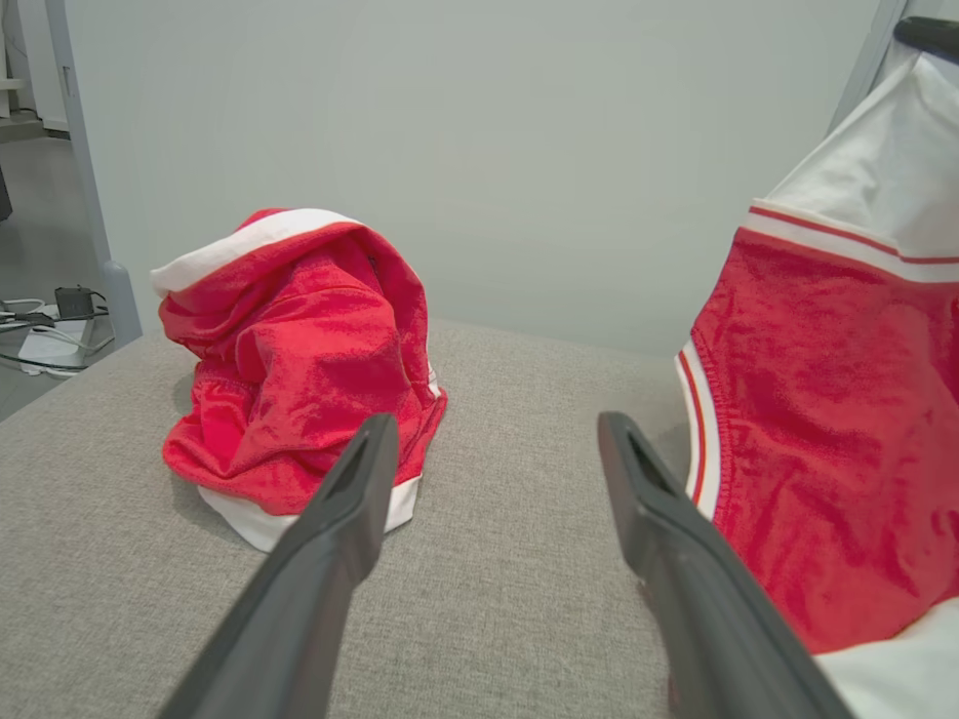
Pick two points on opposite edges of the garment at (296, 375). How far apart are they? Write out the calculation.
Actual size ≈ 12.9 cm
Opposite edges: (190, 393), (427, 353)
Apparent size = √((427 − 190)² + (393 − 353)²) = 240 px
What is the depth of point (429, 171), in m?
0.663
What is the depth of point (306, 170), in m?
0.671
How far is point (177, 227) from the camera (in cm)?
72.2
